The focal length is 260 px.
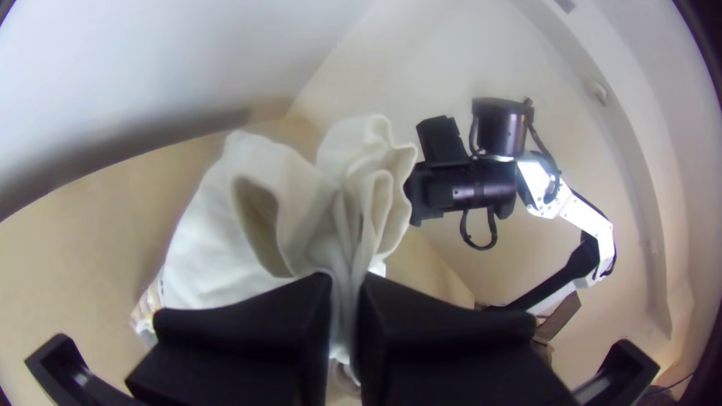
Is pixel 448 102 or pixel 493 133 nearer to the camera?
pixel 493 133

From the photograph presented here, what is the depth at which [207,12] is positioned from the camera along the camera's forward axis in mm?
348

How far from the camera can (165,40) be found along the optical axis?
327 mm

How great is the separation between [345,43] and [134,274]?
975mm

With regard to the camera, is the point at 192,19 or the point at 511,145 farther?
the point at 192,19

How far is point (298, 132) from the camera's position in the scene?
24.12 inches

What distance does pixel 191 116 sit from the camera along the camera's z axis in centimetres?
57.9

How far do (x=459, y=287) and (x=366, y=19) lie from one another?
96.7 cm

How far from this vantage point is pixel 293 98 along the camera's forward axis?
0.991 m

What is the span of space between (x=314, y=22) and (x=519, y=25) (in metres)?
0.743

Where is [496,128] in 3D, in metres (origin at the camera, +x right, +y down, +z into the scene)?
(0.152, -0.078, 0.216)

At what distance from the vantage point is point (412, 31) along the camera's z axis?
0.762 metres

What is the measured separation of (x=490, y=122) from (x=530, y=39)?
86.2 cm

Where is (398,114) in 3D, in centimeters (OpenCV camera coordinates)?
(20.8, -35.0, 91.5)

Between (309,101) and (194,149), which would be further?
(309,101)

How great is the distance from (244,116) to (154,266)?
688 millimetres

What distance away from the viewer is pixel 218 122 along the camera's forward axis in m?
0.704

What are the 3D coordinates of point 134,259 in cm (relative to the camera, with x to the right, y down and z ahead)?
(-24.1, 5.9, 22.6)

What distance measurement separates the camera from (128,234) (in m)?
0.234

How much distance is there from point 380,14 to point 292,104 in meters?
0.517

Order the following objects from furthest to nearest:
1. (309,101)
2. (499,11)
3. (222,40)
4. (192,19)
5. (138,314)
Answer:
(309,101), (499,11), (222,40), (192,19), (138,314)

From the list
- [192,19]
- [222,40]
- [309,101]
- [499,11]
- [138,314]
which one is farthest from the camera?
[309,101]

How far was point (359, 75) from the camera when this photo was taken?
892 mm
